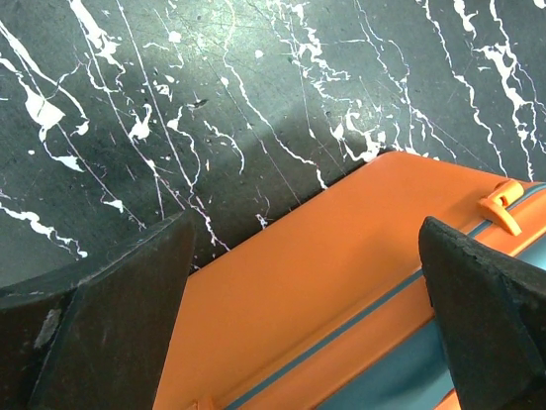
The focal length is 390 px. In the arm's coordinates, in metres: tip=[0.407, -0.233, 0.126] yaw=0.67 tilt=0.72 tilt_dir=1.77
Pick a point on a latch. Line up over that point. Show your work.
Latch: pixel (493, 206)
Going straight down, the gripper lands at: (243, 166)
Error right in the image ~ 0.070 m
Error up in the image ~ 0.006 m (measured parallel to the ground, though from here the point appears below the landing spot)
Image right, in the arm's axes = (cos(yaw), sin(yaw)) = (cos(0.67), sin(0.67)) = (0.784, 0.621)
Image up, in the arm's axes = (-sin(yaw), cos(yaw)) = (-0.621, 0.784)
Move = error right * image right + error up * image up = 0.070 * (0.784, 0.621) + 0.006 * (-0.621, 0.784) = (0.051, 0.048) m
Target = tip + move = (0.407, -0.233) + (0.051, 0.048) = (0.458, -0.185) m
Distance to move = sqrt(0.051**2 + 0.048**2) = 0.070 m
Lined up before moving (within 0.02 m)? 0.070 >= 0.02, so no
